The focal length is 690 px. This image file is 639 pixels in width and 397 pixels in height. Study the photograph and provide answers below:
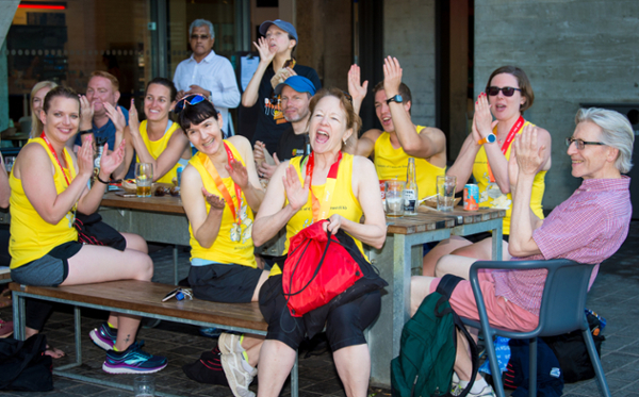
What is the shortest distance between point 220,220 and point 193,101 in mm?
685

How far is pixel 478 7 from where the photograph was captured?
27.1 ft

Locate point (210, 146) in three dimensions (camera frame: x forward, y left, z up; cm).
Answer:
(364, 57, 27)

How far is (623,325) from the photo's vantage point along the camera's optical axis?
4625mm

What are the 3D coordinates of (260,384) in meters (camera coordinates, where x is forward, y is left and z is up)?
(3.04, 0.26, -0.82)

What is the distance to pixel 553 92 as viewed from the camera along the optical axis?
827 centimetres

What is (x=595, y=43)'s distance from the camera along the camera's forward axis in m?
8.09

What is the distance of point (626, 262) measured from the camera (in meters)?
6.44

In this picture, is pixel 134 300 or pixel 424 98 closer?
pixel 134 300

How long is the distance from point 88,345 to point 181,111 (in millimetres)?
1767

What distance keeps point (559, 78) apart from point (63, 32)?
6140 mm

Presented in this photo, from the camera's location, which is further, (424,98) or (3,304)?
(424,98)

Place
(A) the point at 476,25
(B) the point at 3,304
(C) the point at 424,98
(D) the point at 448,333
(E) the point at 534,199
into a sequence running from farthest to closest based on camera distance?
(C) the point at 424,98 > (A) the point at 476,25 > (B) the point at 3,304 > (E) the point at 534,199 > (D) the point at 448,333

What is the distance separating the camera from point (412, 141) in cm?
420

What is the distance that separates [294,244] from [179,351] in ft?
5.32

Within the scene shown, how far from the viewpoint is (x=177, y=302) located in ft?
11.4

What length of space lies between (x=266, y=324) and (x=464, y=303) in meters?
0.91

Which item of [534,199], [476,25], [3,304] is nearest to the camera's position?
[534,199]

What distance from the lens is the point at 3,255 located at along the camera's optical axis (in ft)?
14.5

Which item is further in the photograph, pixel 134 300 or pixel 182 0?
pixel 182 0

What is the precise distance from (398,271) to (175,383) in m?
1.40

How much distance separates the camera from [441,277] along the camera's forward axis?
364 cm

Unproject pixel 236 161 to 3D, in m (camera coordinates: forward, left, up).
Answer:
(3.49, 0.42, 0.19)
